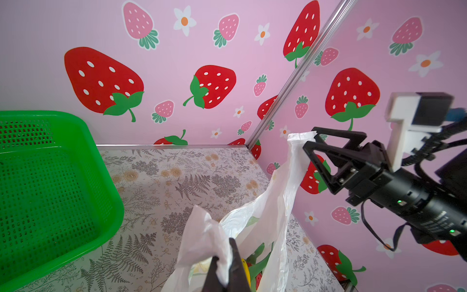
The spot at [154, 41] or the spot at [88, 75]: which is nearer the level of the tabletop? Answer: spot at [88, 75]
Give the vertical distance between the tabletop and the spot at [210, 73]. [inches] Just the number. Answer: 11.9
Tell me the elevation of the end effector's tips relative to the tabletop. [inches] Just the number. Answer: 15.5
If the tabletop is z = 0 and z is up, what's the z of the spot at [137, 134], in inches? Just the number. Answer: 1.3
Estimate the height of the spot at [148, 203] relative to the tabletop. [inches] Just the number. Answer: 0.0
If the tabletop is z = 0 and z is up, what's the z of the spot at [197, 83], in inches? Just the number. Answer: 10.3
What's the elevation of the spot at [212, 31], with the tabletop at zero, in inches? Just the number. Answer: 16.3
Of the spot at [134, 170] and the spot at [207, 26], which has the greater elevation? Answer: spot at [207, 26]
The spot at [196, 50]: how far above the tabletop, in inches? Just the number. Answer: 13.9
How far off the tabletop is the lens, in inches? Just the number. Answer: 19.0
